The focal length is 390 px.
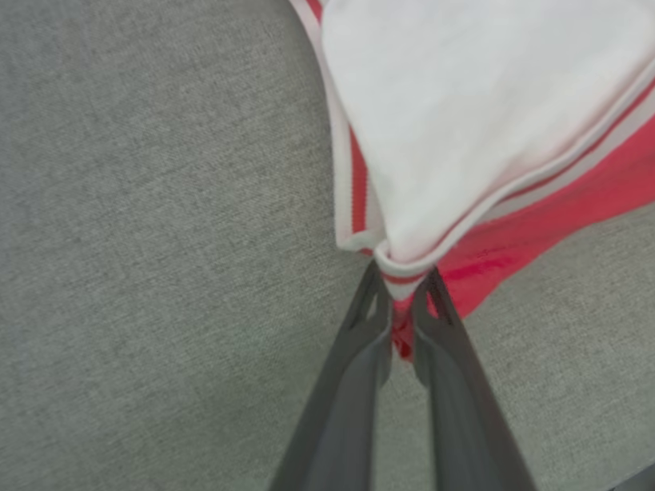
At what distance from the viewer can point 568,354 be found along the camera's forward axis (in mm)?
133

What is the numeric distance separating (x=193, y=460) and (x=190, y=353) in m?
0.04

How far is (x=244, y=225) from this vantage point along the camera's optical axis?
0.441 ft

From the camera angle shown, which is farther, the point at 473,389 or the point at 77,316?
the point at 77,316

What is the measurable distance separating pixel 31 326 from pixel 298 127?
109mm

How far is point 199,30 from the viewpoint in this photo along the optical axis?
0.444 feet

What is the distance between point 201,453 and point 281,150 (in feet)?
0.35

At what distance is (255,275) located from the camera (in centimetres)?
13.5

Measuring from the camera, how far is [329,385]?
0.07 m

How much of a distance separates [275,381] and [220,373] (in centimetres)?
1.8

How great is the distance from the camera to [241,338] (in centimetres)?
13.6

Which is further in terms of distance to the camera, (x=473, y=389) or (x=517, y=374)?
(x=517, y=374)

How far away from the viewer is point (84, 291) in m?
0.14

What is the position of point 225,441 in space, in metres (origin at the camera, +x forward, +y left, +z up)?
(0.138, 0.034, -0.066)

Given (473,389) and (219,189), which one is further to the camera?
(219,189)

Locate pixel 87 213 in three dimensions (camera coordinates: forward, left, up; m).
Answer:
(0.138, 0.077, 0.011)

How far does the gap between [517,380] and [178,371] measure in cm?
11.8

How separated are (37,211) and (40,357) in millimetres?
48

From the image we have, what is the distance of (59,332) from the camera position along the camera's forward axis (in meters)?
0.14

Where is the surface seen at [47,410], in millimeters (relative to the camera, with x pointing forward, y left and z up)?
(140, 92, -55)

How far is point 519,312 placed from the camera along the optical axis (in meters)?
0.13
